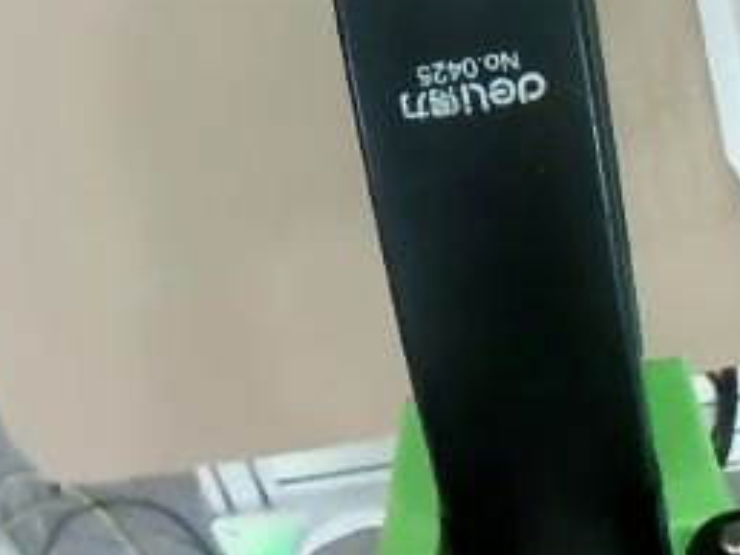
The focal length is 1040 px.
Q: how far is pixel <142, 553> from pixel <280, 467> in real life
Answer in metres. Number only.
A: 1.101
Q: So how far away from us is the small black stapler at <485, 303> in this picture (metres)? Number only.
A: 0.129
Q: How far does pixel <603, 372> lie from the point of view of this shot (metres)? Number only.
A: 0.130
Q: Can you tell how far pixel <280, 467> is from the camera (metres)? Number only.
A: 0.746
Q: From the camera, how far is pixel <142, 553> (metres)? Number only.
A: 1.739
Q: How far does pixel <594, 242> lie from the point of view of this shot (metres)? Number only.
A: 0.125
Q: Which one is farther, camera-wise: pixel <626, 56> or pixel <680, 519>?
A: pixel <626, 56>
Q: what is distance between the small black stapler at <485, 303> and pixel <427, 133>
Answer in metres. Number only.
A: 0.022
